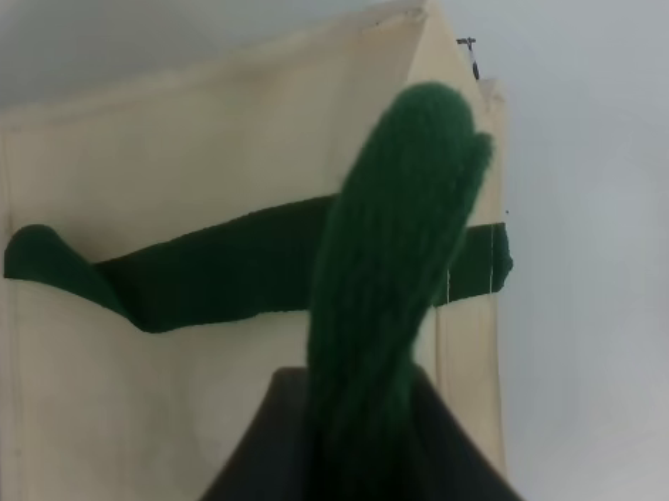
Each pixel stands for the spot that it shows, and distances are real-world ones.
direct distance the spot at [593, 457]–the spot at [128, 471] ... 0.236 meters
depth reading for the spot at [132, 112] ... 0.436 meters
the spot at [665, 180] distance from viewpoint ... 0.497 meters
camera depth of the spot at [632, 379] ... 0.473 meters
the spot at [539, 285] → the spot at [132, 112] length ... 0.235 meters
